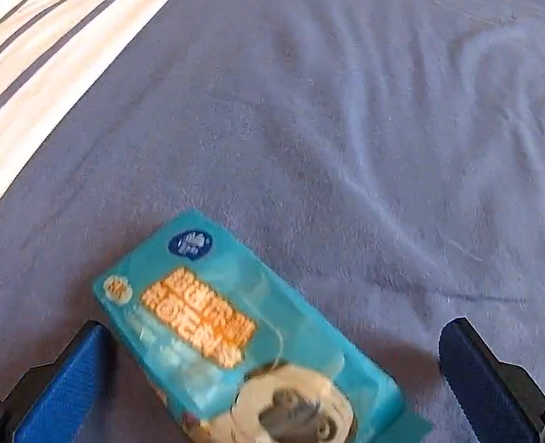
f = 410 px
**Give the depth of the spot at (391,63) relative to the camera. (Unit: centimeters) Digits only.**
23.0

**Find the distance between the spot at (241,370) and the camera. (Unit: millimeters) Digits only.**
93

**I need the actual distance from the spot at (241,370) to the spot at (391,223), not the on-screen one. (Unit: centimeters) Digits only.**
8.8

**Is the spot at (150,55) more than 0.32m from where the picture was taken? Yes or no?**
No

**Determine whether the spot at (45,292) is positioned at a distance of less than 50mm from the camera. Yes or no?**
No

